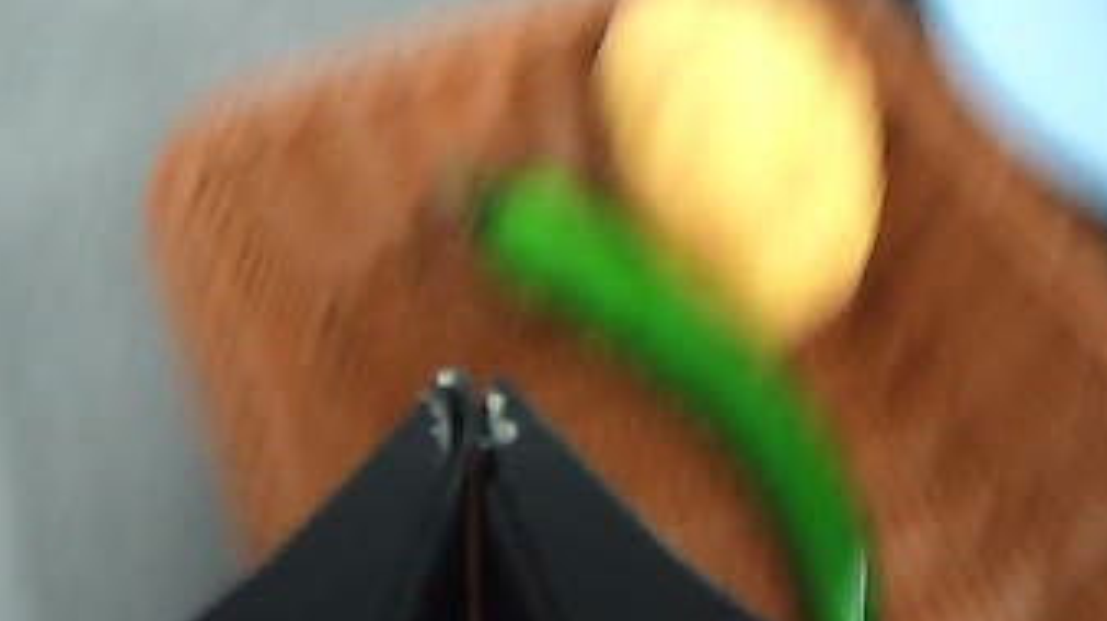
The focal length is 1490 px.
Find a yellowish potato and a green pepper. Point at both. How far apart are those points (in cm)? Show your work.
Yellowish potato: pixel (734, 93), depth: about 34.9 cm
Green pepper: pixel (560, 244), depth: about 36.4 cm
Gap across the image: about 5.4 cm
Depth gap = 36.4 - 34.9 = 1.5 cm
Total distance = sqrt(gap across the image^2 + depth gap^2) = sqrt(5.4^2 + 1.5^2) = 5.6 cm
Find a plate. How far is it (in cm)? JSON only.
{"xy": [1079, 14], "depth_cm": 44.4}
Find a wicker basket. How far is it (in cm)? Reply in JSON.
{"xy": [1098, 537], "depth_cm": 32.1}
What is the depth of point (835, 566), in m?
0.320
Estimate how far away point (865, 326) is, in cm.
37.5
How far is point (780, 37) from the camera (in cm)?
35.8
